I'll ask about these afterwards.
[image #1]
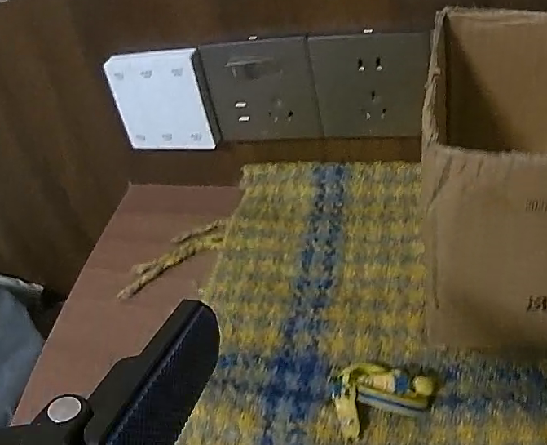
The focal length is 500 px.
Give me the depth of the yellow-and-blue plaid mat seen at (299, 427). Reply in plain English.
Maybe 27.2 centimetres.
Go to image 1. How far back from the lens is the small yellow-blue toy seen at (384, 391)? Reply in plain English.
Around 25.6 centimetres.
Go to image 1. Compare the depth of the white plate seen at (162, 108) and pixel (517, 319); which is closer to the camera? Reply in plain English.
Closer: pixel (517, 319)
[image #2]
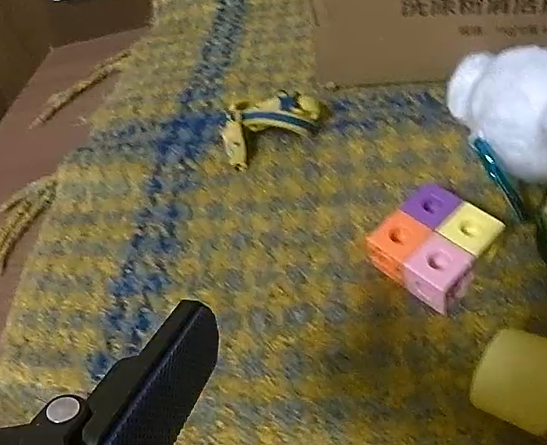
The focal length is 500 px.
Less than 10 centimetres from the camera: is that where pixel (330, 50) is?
no
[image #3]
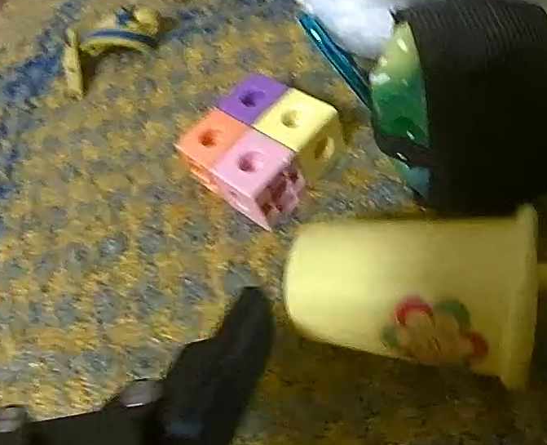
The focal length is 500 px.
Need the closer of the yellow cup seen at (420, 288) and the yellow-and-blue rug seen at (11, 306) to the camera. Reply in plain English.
It looks like the yellow cup is nearer.
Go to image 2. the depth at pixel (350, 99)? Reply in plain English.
Roughly 28.1 centimetres from the viewpoint.
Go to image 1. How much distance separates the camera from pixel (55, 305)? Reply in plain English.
About 75.3 centimetres from the camera.
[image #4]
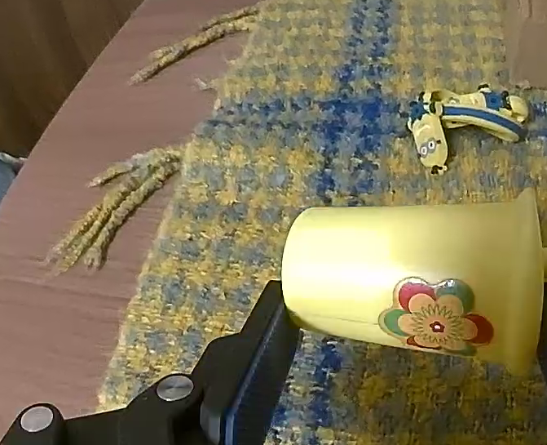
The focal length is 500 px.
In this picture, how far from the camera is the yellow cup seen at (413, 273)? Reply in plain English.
I'd say 9.5 centimetres.
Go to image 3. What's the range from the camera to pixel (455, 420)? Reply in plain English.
11.1 centimetres.
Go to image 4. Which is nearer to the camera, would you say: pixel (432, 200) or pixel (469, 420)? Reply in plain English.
The closer one is pixel (469, 420).
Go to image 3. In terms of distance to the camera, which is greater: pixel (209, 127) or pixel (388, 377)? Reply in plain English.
Pixel (209, 127) is more distant.
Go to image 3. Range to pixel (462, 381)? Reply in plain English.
That's 11.5 centimetres.
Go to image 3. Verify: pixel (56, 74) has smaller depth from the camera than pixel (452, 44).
no
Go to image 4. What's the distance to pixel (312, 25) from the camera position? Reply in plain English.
I'd say 30.9 centimetres.
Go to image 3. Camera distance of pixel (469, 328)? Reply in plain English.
Approximately 9.2 centimetres.
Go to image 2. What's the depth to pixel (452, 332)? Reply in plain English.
About 17.9 centimetres from the camera.
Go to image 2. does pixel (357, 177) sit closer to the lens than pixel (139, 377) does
no
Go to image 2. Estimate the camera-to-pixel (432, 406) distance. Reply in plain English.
The depth is 16.3 centimetres.
